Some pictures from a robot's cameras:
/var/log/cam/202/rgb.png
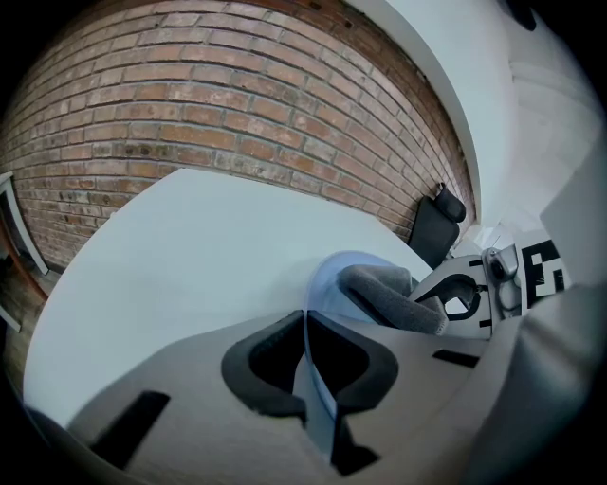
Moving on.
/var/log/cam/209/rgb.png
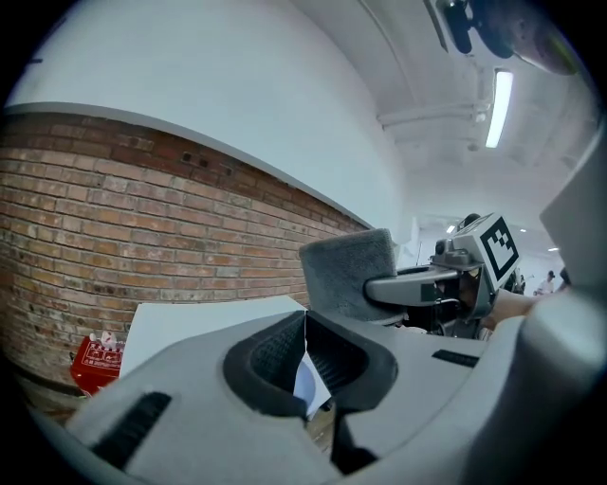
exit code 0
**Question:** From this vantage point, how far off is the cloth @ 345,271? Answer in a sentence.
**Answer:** The cloth @ 345,271 lies at roughly 168 mm from the camera.

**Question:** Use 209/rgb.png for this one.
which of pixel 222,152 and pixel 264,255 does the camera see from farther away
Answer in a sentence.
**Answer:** Of pixel 222,152 and pixel 264,255, the one farther from the camera is pixel 264,255.

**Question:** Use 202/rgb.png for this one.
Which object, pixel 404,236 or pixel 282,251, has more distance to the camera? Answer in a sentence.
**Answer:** Measured from the camera, the farther of pixel 404,236 and pixel 282,251 is pixel 404,236.

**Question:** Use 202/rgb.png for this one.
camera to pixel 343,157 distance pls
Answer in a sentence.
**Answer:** The image puts pixel 343,157 at a depth of 466 mm.

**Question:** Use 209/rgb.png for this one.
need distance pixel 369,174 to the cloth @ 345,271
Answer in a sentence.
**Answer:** The distance from pixel 369,174 to the cloth @ 345,271 is 1416 mm.

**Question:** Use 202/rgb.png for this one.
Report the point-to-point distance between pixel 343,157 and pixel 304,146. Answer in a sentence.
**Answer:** From pixel 343,157 to pixel 304,146 it is 155 mm.

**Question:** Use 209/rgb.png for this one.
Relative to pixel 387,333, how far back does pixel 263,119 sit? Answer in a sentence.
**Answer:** From the camera, pixel 263,119 is more distant than pixel 387,333 by 446 mm.

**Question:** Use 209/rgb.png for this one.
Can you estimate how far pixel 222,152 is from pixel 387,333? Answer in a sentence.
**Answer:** A straight line from pixel 387,333 to pixel 222,152 would be 784 mm long.

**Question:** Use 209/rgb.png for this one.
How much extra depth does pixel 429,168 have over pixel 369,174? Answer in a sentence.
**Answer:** The distance from the camera to pixel 429,168 exceeds that to pixel 369,174 by 964 mm.

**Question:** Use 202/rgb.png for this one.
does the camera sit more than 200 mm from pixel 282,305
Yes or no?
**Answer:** no

